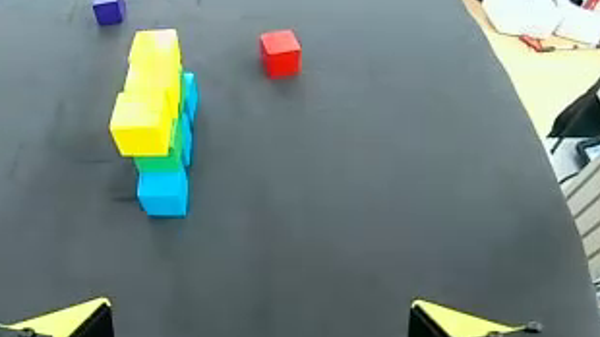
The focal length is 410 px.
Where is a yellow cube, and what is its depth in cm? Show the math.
Location: (138, 119)
Endpoints: (142, 91), (142, 155)
Size in the image = 155 - 91 = 64 px
True size ≈ 4.0 cm
Distance = focal length × true size / size in the image = 410 × 4.0 / 64 = 25.6 cm
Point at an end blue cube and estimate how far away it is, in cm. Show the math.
Location: (159, 188)
Endpoints: (138, 193), (186, 193)
Size in the image = 186 - 138 = 48 px
True size ≈ 3.4 cm
Distance = focal length × true size / size in the image = 410 × 3.4 / 48 = 29.0 cm
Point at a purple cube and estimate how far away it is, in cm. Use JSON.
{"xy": [109, 2], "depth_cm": 41.0}
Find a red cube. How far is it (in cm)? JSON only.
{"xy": [281, 47], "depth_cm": 36.0}
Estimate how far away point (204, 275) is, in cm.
27.1
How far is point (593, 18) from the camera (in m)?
1.541
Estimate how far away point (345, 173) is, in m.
0.317
